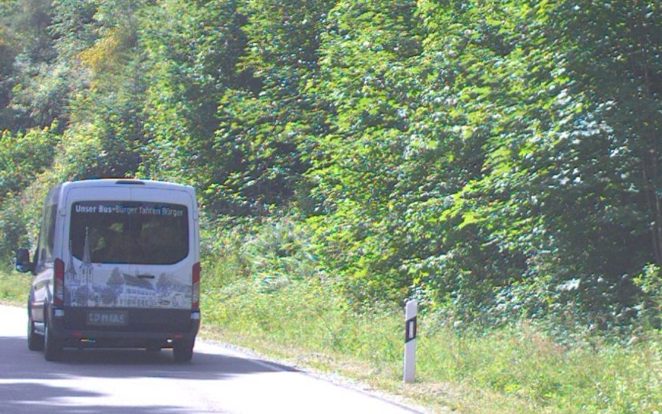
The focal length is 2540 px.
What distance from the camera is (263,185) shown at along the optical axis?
218ft

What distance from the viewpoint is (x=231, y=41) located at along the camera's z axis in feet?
220

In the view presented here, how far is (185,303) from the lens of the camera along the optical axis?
33.0 metres

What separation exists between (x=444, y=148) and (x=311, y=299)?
9.70 m

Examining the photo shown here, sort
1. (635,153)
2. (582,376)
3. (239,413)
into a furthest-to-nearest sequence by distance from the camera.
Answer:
(635,153) > (582,376) > (239,413)

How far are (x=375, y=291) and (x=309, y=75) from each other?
41.0 ft

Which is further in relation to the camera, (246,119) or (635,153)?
(246,119)

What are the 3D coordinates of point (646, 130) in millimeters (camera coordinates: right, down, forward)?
(3932, -951, 31690)

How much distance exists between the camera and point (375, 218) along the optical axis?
46188 millimetres

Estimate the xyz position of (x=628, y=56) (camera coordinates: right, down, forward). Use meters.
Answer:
(3.83, -1.93, 32.77)

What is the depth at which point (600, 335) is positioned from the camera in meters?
32.4

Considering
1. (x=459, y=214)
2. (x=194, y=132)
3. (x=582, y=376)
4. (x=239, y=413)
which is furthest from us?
(x=194, y=132)

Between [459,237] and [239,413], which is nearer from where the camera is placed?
[239,413]

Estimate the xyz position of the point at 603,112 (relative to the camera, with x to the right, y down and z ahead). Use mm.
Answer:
(3541, -1218, 33020)

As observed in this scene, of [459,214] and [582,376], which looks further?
[459,214]

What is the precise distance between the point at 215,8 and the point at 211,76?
12.8ft

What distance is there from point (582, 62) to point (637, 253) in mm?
3595

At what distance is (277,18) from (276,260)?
5.78 meters

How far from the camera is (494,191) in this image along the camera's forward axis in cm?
3561

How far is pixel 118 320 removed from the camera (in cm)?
3262

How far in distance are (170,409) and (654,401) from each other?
17.7 ft

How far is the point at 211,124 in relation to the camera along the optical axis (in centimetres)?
6427

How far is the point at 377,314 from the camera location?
141 feet
